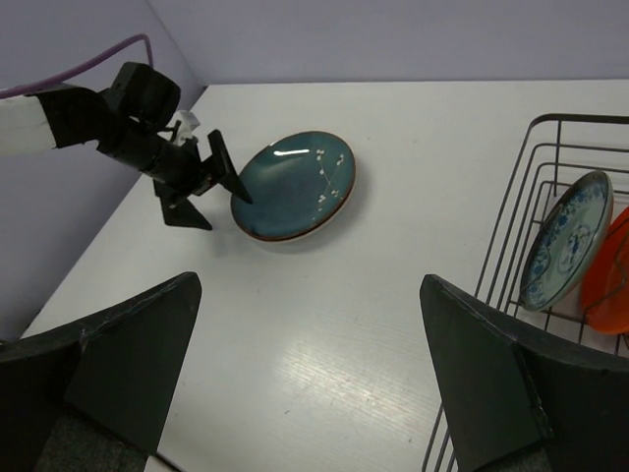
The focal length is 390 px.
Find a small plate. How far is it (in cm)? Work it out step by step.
Position in the image: (298, 181)
Edge pixels: (239, 227), (348, 145)
Size in the image = sqrt((348 - 239)**2 + (227 - 145)**2) = 136 px
Real size ~ 21.2 cm
Distance from the camera = focal length * real size / size in the image = 390 * 21.2 / 136 = 60.8 cm
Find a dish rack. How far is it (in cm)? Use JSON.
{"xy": [553, 156], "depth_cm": 51.8}
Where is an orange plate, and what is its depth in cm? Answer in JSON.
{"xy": [607, 317], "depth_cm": 34.4}
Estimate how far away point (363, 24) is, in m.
0.656
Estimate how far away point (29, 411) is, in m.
0.065
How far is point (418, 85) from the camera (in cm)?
68.9
